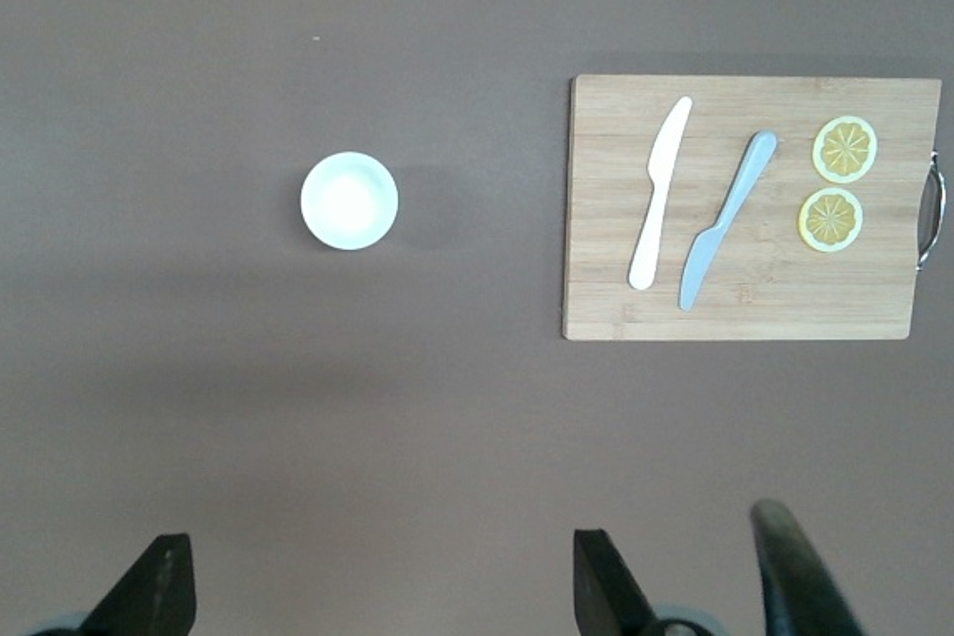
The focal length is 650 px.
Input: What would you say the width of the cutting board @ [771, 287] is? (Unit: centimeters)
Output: approx. 32.1 cm
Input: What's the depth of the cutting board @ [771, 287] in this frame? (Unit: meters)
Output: approx. 0.592 m
